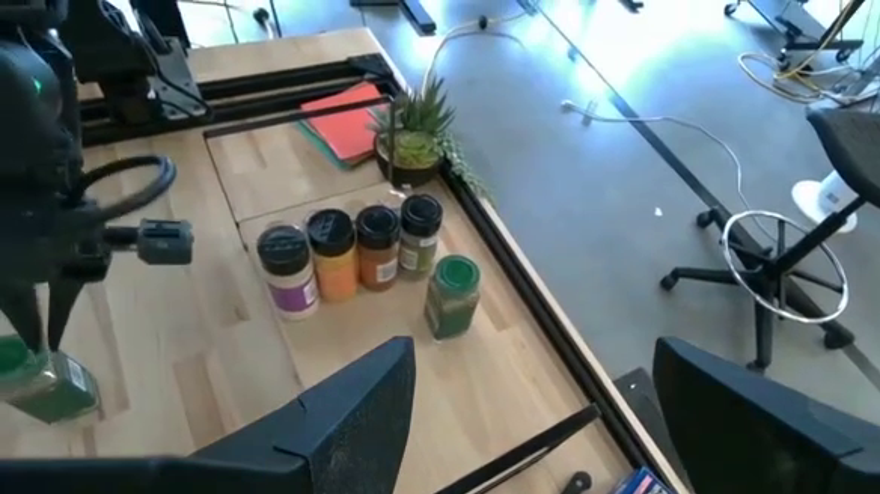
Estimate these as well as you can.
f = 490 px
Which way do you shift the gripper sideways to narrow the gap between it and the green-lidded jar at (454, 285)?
Left
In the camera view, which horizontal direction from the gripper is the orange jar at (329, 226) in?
Left
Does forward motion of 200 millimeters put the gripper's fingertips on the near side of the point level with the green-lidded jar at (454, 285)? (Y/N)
Y
